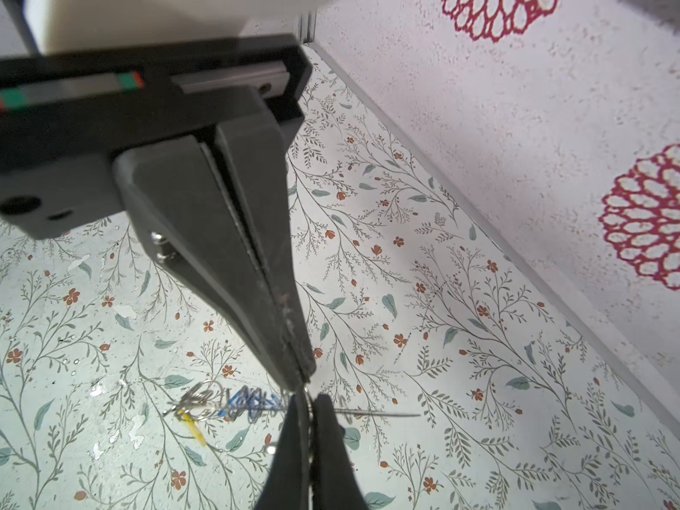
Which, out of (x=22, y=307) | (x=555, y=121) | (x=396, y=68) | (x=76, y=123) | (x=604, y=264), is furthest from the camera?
(x=396, y=68)

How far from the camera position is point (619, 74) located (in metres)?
0.338

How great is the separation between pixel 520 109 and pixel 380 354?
375 mm

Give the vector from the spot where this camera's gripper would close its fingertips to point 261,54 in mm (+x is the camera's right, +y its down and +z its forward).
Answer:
(-18, -115, 3)

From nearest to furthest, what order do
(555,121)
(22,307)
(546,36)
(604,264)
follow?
(22,307) → (546,36) → (555,121) → (604,264)

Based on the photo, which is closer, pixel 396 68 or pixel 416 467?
pixel 416 467

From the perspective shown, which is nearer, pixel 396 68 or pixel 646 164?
pixel 646 164

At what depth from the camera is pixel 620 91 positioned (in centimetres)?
34.3

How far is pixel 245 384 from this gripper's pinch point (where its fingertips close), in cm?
27.3

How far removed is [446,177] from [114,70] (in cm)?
55.2

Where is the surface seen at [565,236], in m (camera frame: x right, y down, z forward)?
(0.327, -0.026, 0.452)

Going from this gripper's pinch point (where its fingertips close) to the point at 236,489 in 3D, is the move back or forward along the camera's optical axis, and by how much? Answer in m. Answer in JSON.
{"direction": "forward", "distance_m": 0.192}

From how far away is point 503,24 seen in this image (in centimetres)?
39.8

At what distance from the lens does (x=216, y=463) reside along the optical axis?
29.3cm

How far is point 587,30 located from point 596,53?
0.085 ft

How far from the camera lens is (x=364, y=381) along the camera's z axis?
357mm

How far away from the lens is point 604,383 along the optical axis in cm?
41.5

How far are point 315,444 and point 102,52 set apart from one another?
11.0 centimetres

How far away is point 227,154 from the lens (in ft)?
0.255

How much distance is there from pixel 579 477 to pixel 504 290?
0.212 m

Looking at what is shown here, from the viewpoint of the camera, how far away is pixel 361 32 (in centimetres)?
57.6

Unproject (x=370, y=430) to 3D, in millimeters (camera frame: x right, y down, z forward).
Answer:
(33, 188, 336)

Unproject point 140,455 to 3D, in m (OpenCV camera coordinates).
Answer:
(-0.209, 0.196, 0.282)

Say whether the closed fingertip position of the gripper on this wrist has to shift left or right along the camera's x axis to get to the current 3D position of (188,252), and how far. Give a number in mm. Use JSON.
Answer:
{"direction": "left", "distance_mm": 30}

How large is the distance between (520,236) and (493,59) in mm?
259

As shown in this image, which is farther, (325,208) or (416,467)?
(325,208)

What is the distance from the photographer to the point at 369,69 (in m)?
0.603
